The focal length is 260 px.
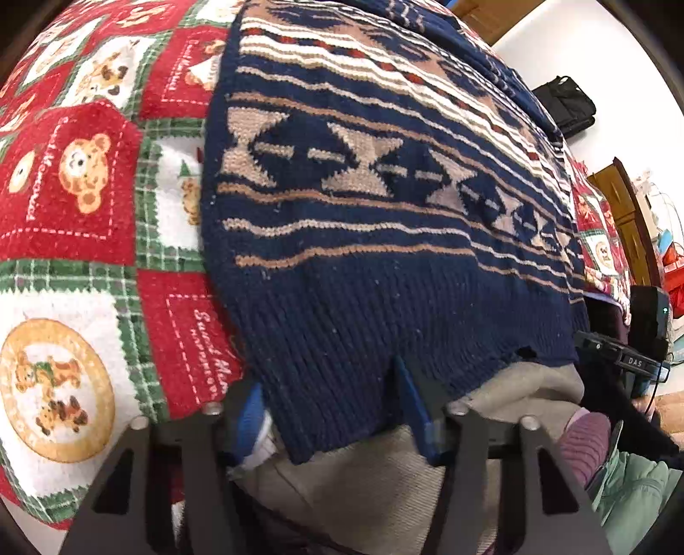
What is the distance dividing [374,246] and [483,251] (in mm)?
114

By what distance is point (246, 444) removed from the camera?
7.2 centimetres

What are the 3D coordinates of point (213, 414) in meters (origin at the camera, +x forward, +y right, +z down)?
(0.073, -0.040, 0.041)

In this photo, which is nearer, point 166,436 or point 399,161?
point 166,436

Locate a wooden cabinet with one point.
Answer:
(629, 217)

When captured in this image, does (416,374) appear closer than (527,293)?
Yes

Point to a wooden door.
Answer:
[483, 16]

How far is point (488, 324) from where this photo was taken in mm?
163

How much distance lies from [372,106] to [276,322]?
133 millimetres

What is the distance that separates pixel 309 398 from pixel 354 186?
111mm

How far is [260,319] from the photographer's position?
0.344 feet

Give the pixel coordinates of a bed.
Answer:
[64, 238]

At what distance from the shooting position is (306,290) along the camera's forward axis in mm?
114

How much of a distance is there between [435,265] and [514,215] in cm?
13.3

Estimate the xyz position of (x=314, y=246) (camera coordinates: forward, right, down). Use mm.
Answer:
(120, -9, -21)

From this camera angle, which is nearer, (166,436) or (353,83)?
(166,436)

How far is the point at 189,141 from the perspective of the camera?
9.6cm

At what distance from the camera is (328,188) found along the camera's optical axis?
0.131 meters

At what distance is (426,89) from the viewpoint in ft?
0.464

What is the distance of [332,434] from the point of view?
0.104m

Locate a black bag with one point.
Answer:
(564, 106)
